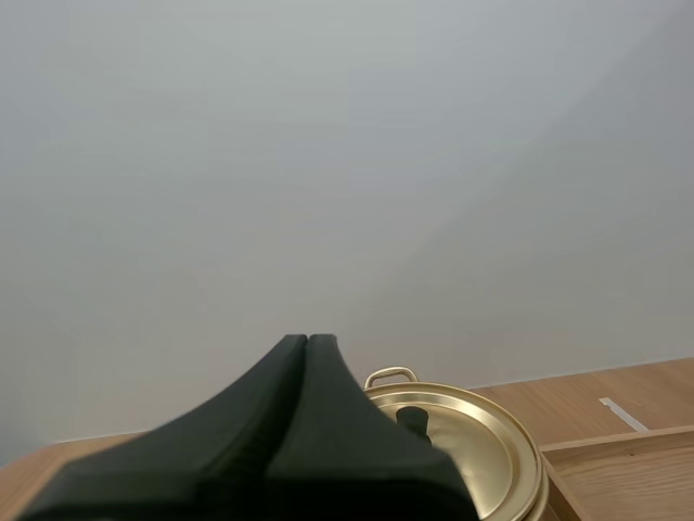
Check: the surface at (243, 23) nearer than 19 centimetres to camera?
no
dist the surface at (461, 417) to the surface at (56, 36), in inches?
Around 20.3 inches, point to point.
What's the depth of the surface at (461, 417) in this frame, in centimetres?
It's 34.2 centimetres away.
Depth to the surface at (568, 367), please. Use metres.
0.525 metres.
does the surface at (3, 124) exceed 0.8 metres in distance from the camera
no
